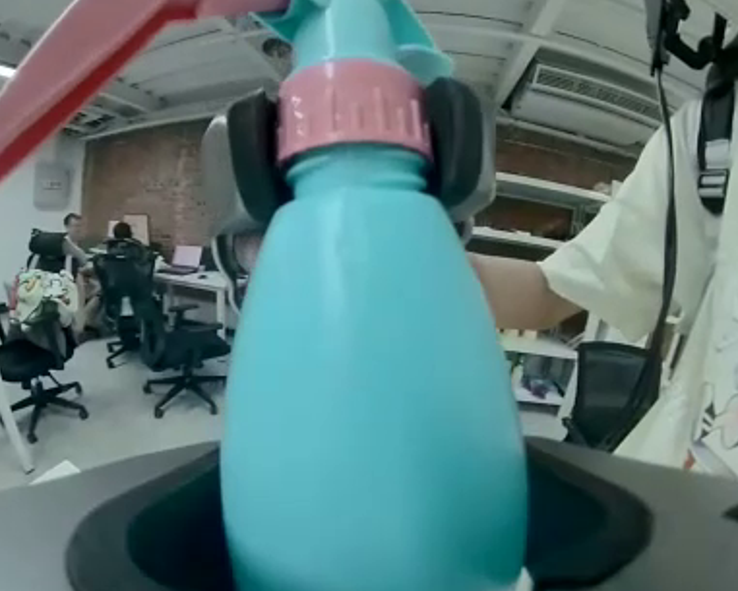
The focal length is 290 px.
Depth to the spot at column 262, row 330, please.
2.8 in.

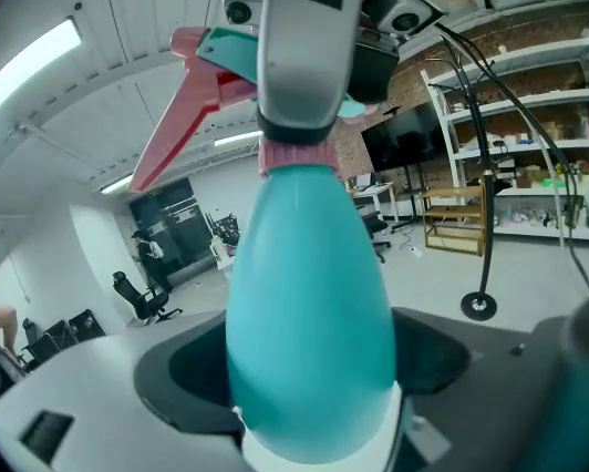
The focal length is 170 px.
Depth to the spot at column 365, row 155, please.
117.8 in.

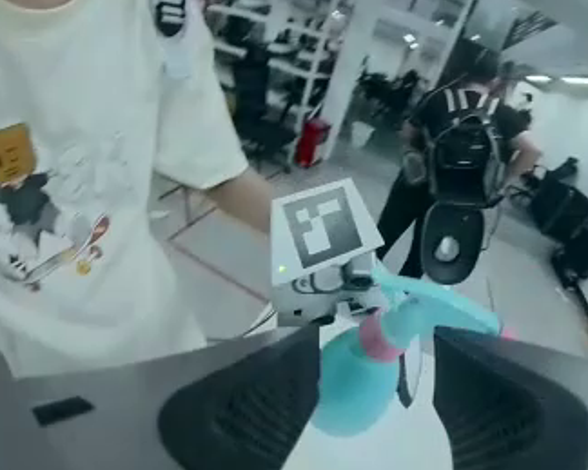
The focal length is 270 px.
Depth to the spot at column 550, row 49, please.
89.1 in.

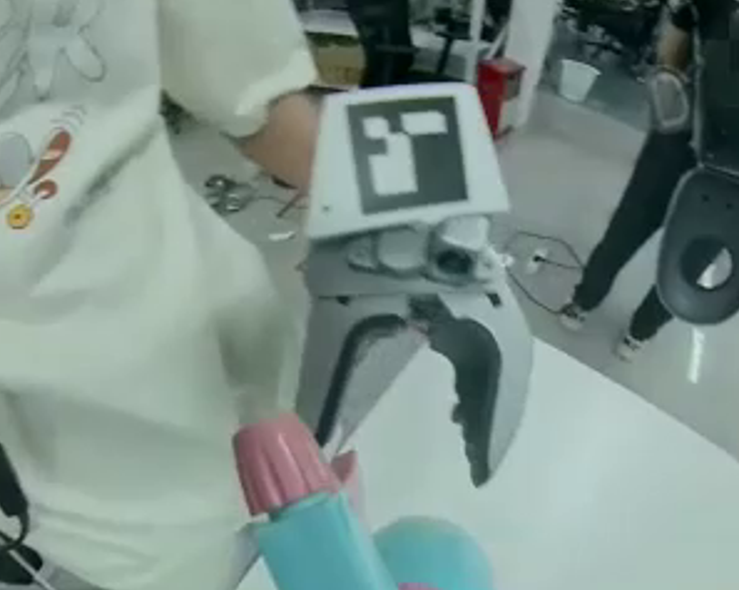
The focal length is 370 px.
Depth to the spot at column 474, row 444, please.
7.8 in.

